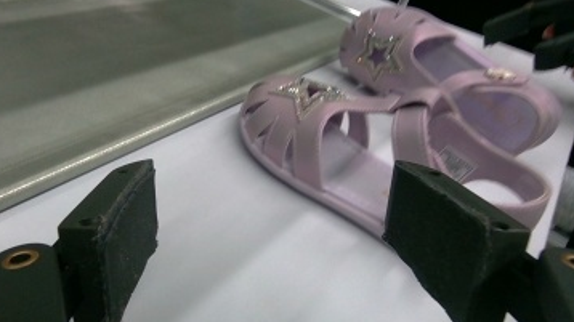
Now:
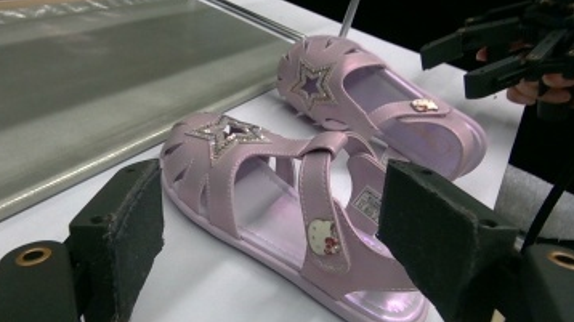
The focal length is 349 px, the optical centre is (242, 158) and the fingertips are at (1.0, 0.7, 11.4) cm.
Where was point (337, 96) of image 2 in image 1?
[406, 66]
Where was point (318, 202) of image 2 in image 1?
[412, 153]
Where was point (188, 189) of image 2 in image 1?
[273, 144]
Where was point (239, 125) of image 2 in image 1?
[321, 86]
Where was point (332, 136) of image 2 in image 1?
[426, 92]
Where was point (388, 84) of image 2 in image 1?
[457, 55]
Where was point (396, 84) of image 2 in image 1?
[465, 55]
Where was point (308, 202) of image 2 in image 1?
[402, 153]
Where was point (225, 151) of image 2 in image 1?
[311, 108]
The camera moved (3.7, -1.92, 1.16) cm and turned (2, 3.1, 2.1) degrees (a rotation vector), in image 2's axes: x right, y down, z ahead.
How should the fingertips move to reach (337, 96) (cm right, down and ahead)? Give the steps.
In image 1: (406, 66)
Lens distortion: small
Corrected for the turn = (406, 66) rotated by (-2, -3.1, -2.1) degrees = (379, 75)
Disparity in x = 379 − 337 = 42 px
Pixels from centre = 379 − 242 = 137 px
Depth = (focal length × move right − pixels from centre × move ahead) / disparity = (349 × 3.7 − 137 × 1.16) / 42 = (1291.3 − 158.92) / 42 = 1132.38 / 42 = 27.0 cm
Right of the camera = (x − centre x) × depth / focal length = (337 − 242) × 27.0 / 349 = 7.3 cm
Down from the camera = (y − centre y) × depth / focal length = (96 − 158) × 27.0 / 349 = -4.8 cm
Offset = (right, down, depth) − fingertips = (7.3, -4.8, 27.0) − (1.0, 0.7, 11.4) = (6.3, -5.5, 15.6) cm
Between the fingers? no
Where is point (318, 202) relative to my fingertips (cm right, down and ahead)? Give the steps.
In image 1: (412, 153)
Lens distortion: small
Corrected for the turn = (412, 153) rotated by (-2, -3.1, -2.1) degrees = (389, 159)
Disparity in x = 389 − 318 = 71 px
Pixels from centre = 389 − 242 = 147 px
Depth = (focal length × move right − pixels from centre × move ahead) / disparity = (349 × 3.7 − 147 × 1.16) / 71 = (1291.3 − 170.52) / 71 = 1120.78 / 71 = 15.8 cm
Right of the camera = (x − centre x) × depth / focal length = (318 − 242) × 15.8 / 349 = 3.4 cm
Down from the camera = (y − centre y) × depth / focal length = (202 − 158) × 15.8 / 349 = 2.0 cm
Offset = (right, down, depth) − fingertips = (3.4, 2.0, 15.8) − (1.0, 0.7, 11.4) = (2.4, 1.3, 4.4) cm
Between the fingers? no
